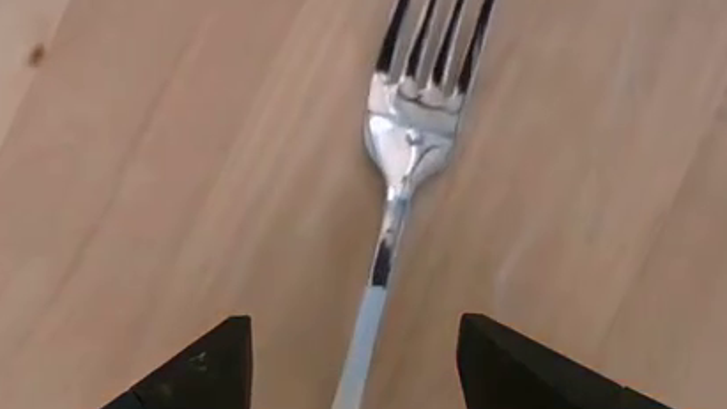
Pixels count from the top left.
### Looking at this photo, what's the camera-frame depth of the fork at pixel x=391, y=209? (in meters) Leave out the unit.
0.123

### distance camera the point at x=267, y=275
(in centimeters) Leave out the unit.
11.9

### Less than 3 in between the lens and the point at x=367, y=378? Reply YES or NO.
NO

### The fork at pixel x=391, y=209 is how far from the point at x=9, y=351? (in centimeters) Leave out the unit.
8.5

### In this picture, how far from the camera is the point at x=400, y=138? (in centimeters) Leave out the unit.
12.5

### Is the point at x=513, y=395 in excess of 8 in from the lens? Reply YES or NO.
NO

